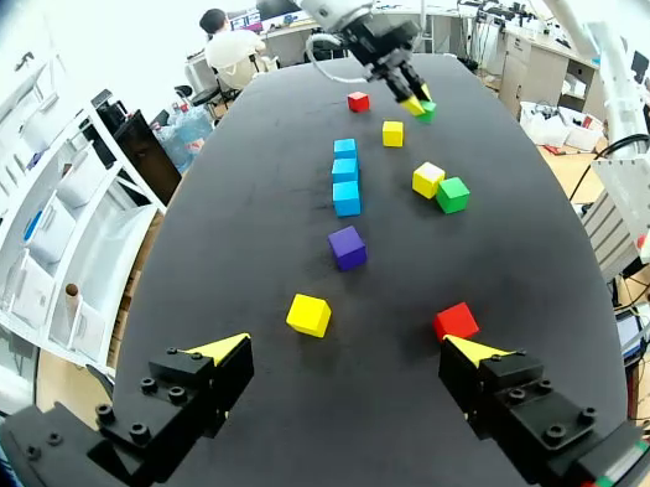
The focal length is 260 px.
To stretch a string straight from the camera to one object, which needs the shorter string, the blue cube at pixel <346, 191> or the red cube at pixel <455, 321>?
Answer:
the red cube
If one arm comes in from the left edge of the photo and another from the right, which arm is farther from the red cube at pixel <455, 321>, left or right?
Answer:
left
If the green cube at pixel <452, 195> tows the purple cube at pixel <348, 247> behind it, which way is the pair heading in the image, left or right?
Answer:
right
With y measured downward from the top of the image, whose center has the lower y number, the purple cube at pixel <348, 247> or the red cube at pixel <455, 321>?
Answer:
the purple cube
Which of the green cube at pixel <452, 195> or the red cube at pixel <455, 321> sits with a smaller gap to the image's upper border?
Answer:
the green cube
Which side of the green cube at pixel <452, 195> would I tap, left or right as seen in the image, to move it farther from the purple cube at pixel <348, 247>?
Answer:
left
